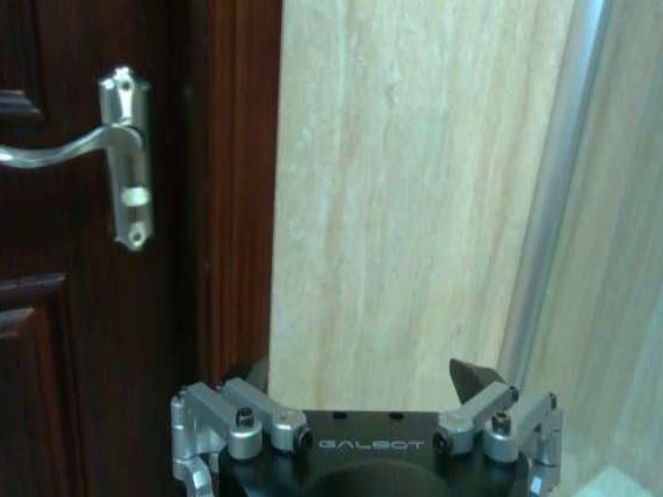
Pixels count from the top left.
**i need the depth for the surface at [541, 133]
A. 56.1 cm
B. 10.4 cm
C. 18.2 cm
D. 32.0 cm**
A

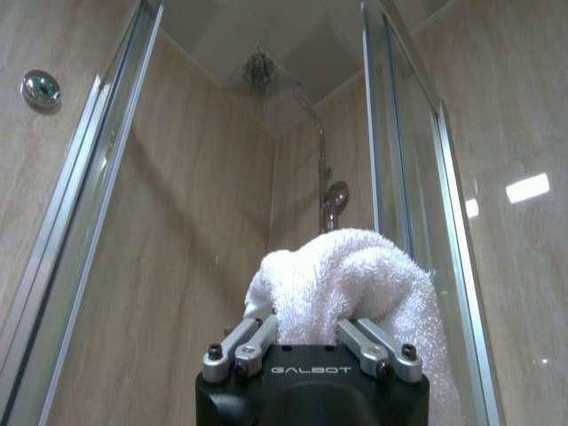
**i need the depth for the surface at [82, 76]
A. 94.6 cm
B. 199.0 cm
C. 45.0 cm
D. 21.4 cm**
A

